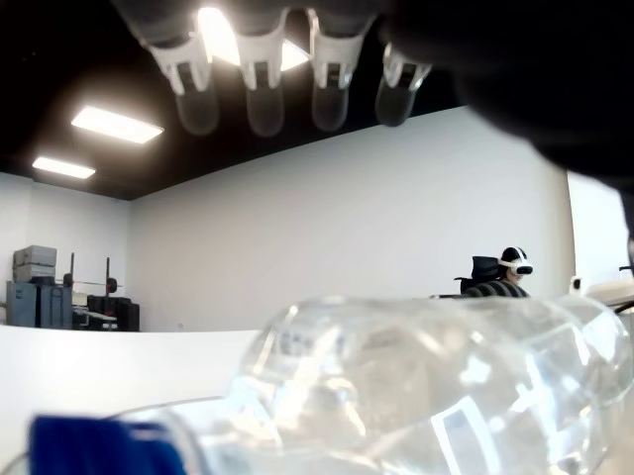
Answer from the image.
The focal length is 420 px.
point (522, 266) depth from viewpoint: 214.5 centimeters
